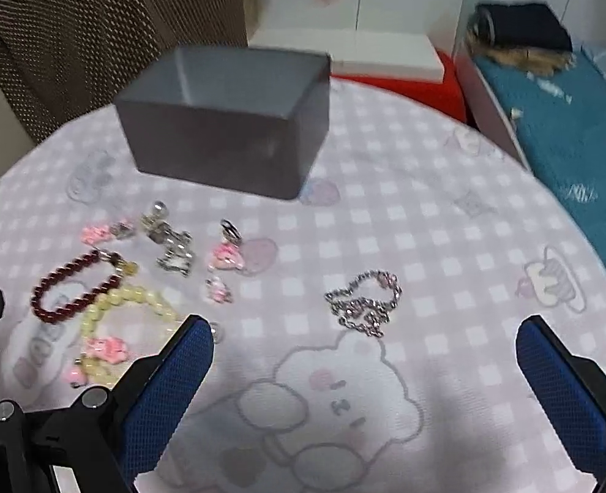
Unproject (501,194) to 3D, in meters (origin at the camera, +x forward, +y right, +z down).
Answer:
(0.256, 0.148, -0.038)

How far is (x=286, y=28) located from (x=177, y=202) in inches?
47.60

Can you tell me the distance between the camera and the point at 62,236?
249mm

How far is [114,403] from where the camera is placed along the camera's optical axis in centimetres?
7.2

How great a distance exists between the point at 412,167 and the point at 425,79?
35.91 inches

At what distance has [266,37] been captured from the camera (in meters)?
1.155

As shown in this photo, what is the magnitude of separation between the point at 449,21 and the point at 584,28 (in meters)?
0.577

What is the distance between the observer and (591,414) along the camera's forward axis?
57 millimetres

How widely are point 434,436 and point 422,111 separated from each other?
27.7cm

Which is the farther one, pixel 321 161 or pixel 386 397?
pixel 321 161

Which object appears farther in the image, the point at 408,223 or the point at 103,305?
the point at 408,223

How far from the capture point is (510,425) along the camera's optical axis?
0.158 m

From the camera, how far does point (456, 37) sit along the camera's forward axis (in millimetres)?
1149

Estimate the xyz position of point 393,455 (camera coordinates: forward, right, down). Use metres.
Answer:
(0.158, 0.039, 0.101)

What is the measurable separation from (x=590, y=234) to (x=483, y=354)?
22.95 inches

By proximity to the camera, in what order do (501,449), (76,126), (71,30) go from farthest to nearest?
(71,30) → (76,126) → (501,449)

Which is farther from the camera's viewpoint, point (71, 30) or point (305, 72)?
point (71, 30)

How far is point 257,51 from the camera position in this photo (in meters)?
0.265

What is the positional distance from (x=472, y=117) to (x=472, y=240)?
41.28 inches

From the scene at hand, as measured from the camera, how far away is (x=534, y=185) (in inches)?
10.22

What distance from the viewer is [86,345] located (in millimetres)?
197

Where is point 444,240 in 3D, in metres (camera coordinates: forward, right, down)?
(0.233, 0.091, -0.003)

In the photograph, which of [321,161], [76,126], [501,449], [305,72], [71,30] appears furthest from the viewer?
[71,30]
